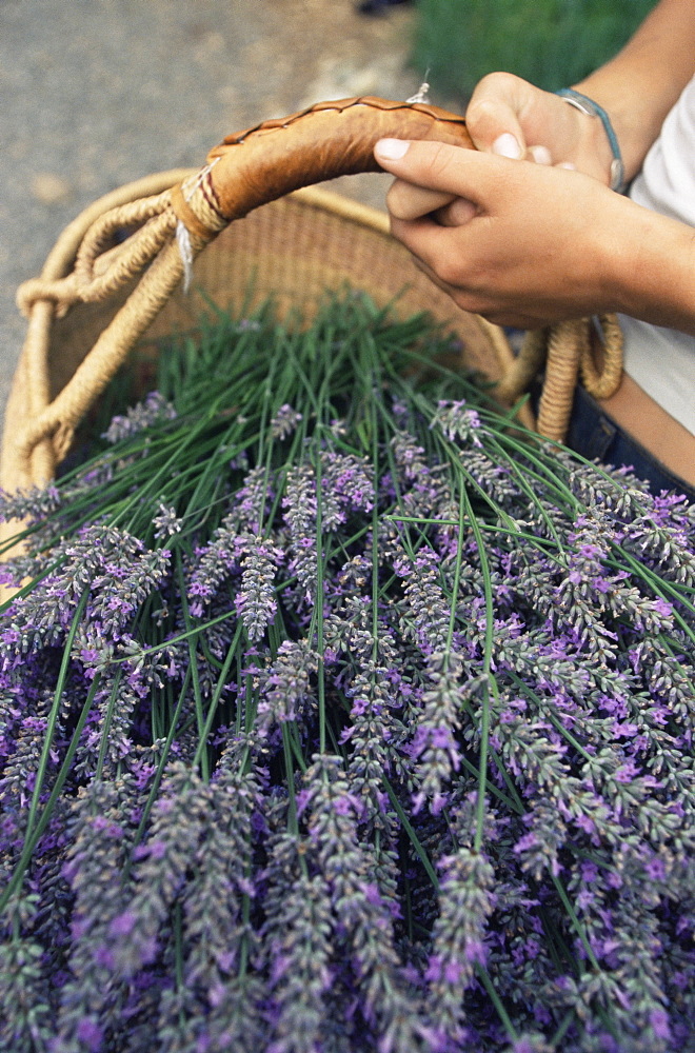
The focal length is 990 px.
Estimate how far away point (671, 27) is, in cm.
67.2
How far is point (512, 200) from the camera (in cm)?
55.4
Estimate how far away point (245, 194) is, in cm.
58.8
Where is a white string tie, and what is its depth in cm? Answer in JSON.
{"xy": [184, 253], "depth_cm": 61.4}
